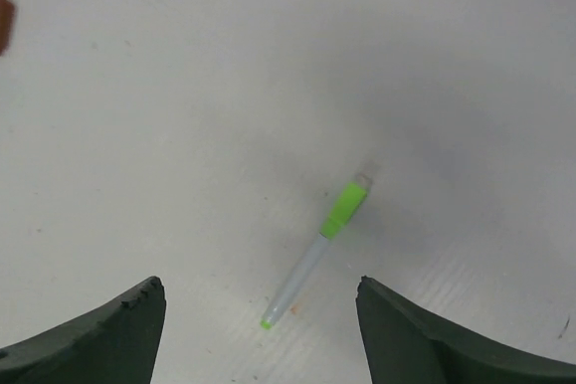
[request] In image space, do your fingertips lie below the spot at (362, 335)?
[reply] No
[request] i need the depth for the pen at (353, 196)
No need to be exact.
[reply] About 220 millimeters
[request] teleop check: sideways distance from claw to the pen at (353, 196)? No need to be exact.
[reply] Right: 52 millimeters
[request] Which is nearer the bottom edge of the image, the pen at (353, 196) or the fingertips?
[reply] The fingertips
